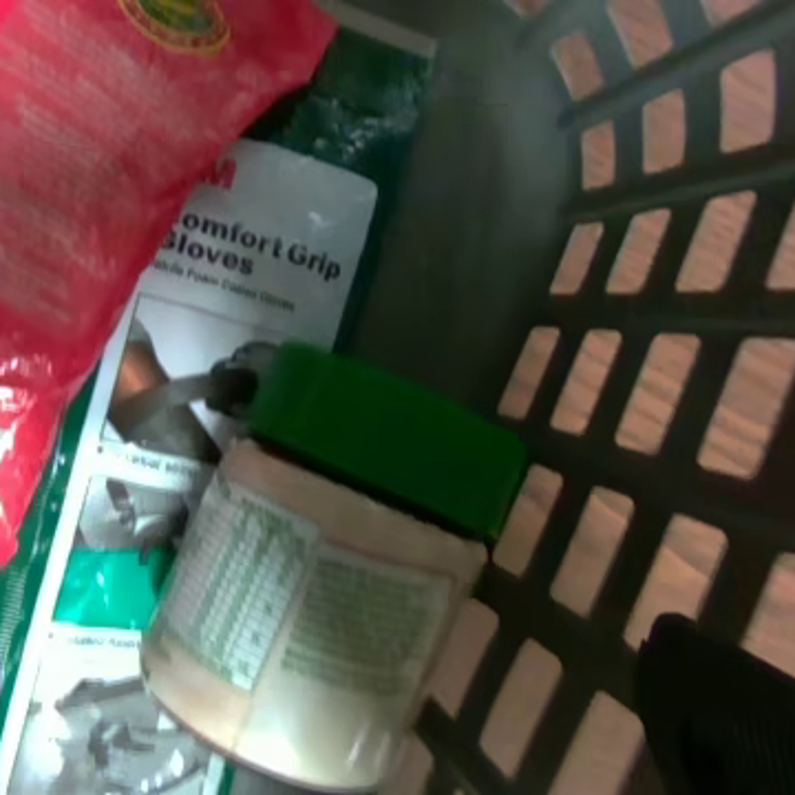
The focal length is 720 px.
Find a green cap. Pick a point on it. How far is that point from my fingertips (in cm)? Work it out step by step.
Where the fingertips would meet: pixel (305, 651), depth: about 9.5 cm
Green cap: pixel (367, 429), depth: about 15.1 cm
Forward = object depth - fingertip depth = 15.1 - 9.5 = 5.6 cm
Right of the fingertips: about 1.2 cm
Down from the fingertips: about -2.7 cm
Total distance = sqrt(forward^2 + right^2 + down^2) = sqrt(5.6^2 + 1.2^2 + (-2.7)^2) = 6.3 cm
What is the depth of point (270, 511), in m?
0.15
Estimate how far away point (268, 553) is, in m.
0.15
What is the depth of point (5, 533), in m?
0.17
